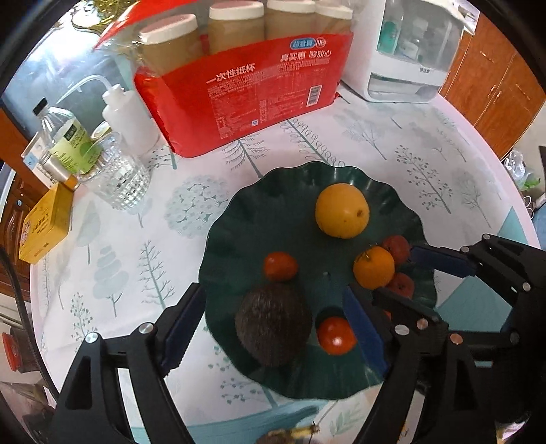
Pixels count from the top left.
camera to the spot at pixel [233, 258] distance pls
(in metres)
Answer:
0.201
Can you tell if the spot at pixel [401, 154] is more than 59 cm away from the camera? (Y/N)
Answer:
N
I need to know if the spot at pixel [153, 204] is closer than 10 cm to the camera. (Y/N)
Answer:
N
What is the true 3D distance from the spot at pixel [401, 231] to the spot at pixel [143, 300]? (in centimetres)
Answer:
30.3
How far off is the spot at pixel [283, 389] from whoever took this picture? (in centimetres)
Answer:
14.4
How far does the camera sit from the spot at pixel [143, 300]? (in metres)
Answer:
0.201
